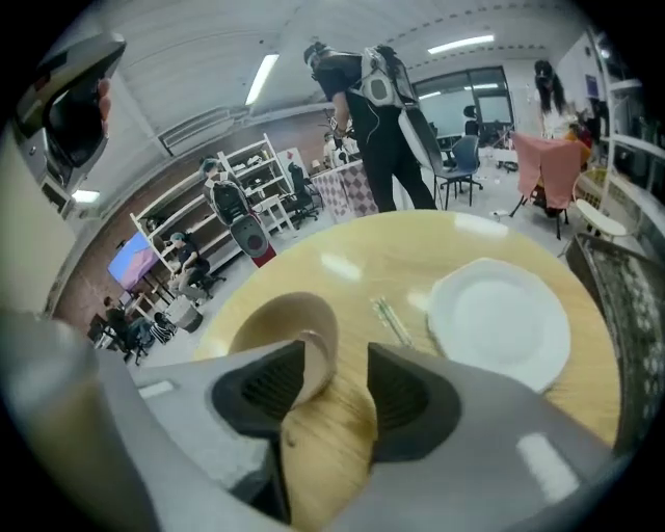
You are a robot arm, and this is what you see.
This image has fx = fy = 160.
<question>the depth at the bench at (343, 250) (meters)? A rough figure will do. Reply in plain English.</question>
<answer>0.30 metres.</answer>
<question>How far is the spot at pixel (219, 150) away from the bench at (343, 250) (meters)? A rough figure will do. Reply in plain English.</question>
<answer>I get 4.07 metres.</answer>
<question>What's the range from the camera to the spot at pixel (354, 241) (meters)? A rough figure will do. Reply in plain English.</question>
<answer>That's 0.31 metres.</answer>
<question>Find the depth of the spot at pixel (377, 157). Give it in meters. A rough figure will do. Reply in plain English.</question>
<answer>Estimated at 0.83 metres.</answer>
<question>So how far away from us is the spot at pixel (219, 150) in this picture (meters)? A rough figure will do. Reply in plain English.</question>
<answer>Its depth is about 2.42 metres.</answer>
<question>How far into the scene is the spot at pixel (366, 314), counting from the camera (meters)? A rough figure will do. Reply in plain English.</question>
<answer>0.18 metres, roughly.</answer>
